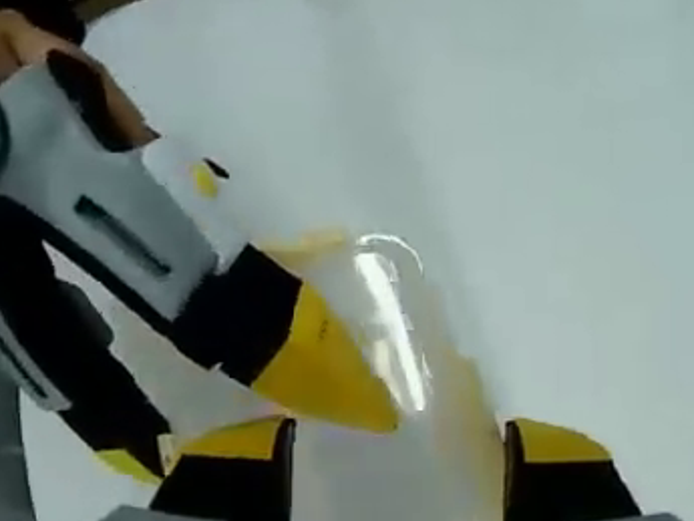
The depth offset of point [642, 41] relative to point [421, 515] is 0.09 m.
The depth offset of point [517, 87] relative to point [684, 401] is 0.10 m.
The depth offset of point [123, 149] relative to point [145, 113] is -0.24 m.
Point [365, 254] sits 0.23 m from the camera.
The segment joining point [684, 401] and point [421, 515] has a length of 0.15 m.
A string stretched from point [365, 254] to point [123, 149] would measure 0.16 m.
